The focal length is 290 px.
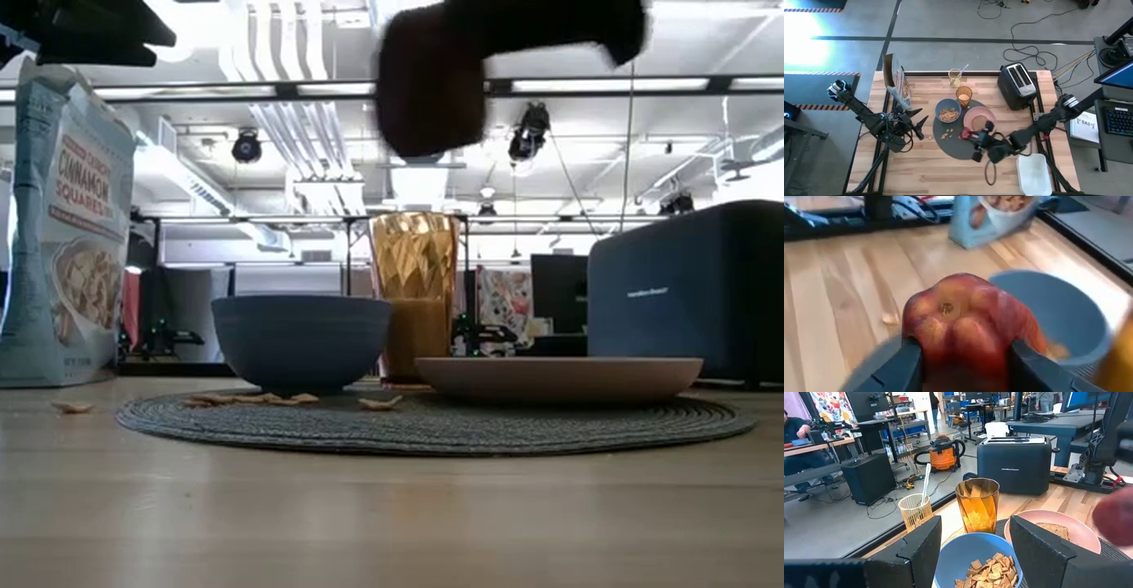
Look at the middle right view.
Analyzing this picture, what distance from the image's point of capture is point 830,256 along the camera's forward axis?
475 mm

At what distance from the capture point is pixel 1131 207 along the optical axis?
3.461m

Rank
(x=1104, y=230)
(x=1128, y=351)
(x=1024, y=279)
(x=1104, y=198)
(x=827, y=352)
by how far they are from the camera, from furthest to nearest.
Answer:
(x=1104, y=198), (x=1104, y=230), (x=1024, y=279), (x=827, y=352), (x=1128, y=351)

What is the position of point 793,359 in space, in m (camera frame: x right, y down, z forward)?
(-0.186, 0.074, 0.316)

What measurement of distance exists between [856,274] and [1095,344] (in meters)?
0.344

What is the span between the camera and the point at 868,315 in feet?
1.265

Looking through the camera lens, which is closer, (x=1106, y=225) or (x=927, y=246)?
(x=927, y=246)

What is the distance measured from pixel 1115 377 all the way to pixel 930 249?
356 mm

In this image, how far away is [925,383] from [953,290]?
0.036 m

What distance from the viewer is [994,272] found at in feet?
1.670

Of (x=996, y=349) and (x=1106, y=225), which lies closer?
(x=996, y=349)

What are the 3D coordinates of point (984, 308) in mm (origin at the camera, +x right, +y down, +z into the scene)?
(9, 5, 105)

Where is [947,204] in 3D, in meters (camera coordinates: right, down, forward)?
(-0.026, -0.194, 0.644)

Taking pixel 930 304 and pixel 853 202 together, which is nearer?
pixel 930 304

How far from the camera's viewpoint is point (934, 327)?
0.101 meters

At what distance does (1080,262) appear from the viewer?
0.574 m

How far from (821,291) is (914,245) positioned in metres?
0.194

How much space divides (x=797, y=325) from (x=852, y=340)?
0.245 feet

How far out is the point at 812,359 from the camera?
0.320m

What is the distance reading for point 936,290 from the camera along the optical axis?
0.113 m

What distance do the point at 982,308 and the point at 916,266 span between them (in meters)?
0.394

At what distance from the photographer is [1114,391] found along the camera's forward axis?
1.012 ft

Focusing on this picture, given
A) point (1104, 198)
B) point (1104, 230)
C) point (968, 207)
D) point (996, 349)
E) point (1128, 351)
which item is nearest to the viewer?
point (996, 349)
